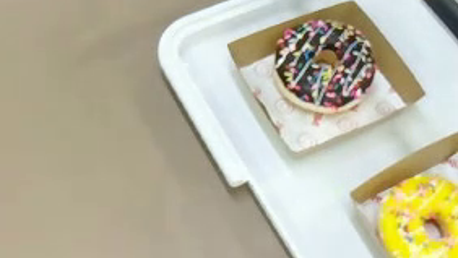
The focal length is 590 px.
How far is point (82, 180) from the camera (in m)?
0.484
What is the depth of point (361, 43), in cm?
54.0
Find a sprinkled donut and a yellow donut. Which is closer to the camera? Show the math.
Sprinkled donut: at (325, 67), depth: about 52.6 cm
Yellow donut: at (423, 200), depth: about 46.7 cm
Comparison: 46.7 < 52.6
Closer to the camera: yellow donut
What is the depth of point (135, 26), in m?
0.570
